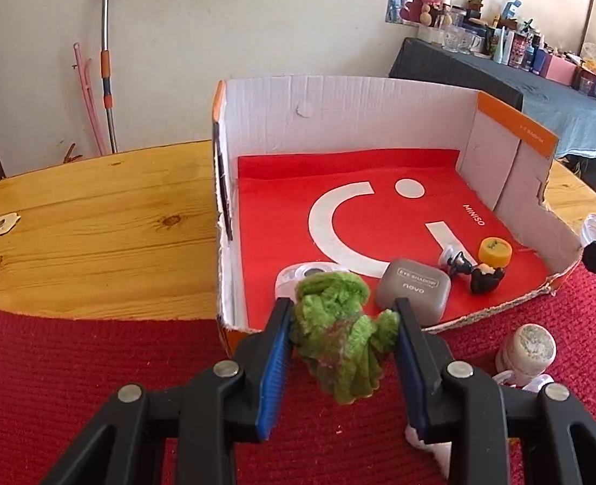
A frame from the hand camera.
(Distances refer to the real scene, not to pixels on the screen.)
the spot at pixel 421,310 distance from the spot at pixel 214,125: 17.2 cm
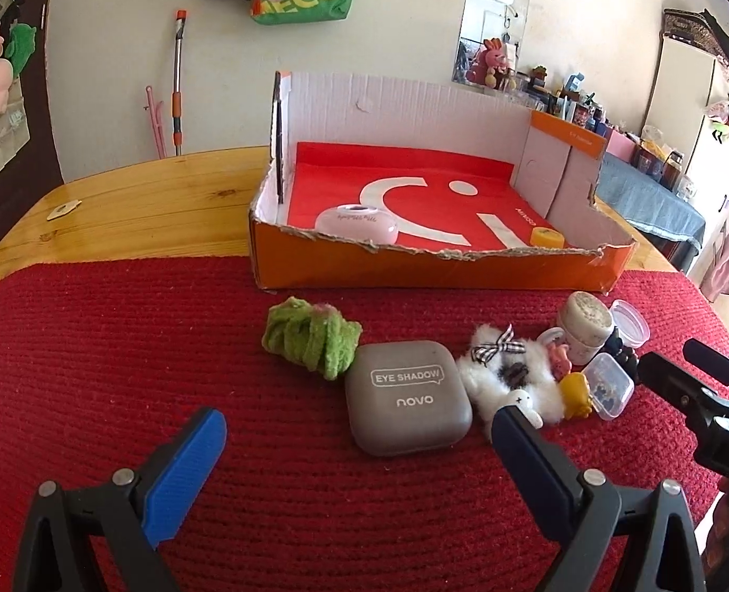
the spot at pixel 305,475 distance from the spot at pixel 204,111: 132.0 cm
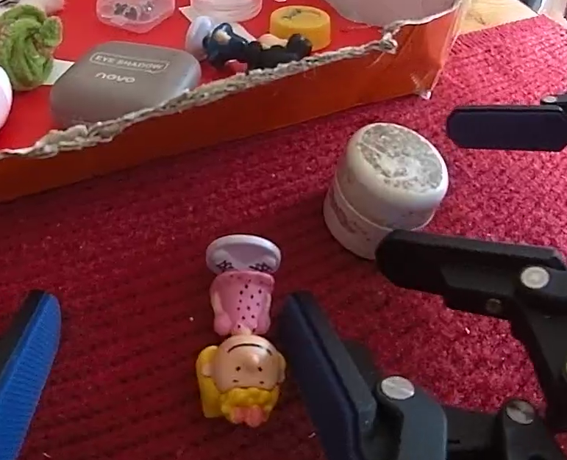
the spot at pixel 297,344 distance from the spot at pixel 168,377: 3.5 cm
